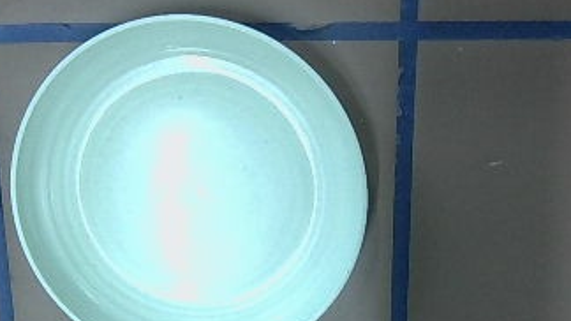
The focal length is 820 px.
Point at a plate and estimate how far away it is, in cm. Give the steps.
Pixel: (189, 187)
Opposite edges: (13, 209), (363, 170)
Size in pixels = sqrt((363 - 13)^2 + (209 - 170)^2) = 352 px
Physical size ≈ 19.6 cm
Distance from the camera = focal length * physical size / size in pixels = 820 * 19.6 / 352 = 45.7 cm
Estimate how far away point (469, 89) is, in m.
0.453
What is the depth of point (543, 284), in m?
0.480
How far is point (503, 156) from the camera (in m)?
0.462
